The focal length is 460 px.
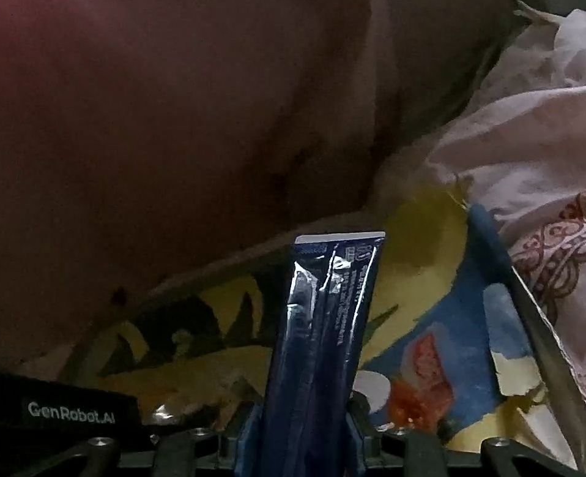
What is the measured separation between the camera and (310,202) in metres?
0.577

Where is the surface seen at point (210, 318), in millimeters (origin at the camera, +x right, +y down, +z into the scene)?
(-70, 67, 381)

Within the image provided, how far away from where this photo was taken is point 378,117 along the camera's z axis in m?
0.514

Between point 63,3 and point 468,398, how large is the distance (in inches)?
22.31

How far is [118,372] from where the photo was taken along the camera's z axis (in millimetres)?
373

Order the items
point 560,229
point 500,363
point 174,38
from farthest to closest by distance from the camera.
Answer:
1. point 174,38
2. point 560,229
3. point 500,363

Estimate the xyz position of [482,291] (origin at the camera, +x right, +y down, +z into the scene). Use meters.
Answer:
(0.115, 0.030, 0.260)

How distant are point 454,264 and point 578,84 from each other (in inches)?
8.38

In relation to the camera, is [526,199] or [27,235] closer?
[526,199]

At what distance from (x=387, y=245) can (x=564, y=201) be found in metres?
0.138

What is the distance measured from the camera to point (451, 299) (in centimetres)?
27.9

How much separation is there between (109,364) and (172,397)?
0.111 meters

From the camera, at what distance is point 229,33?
48.3cm

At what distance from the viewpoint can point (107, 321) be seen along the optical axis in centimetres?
41.8

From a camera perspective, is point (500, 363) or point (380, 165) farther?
point (380, 165)

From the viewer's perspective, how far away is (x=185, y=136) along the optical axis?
53.6cm

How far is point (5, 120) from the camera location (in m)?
0.519

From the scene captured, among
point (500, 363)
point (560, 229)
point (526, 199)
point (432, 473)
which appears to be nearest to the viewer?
point (432, 473)

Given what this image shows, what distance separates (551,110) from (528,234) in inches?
4.38

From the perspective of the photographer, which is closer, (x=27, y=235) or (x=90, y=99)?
(x=90, y=99)

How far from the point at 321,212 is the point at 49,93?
0.386m

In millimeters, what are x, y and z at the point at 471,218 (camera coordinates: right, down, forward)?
(119, -16, 291)

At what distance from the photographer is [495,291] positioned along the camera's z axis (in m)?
0.239
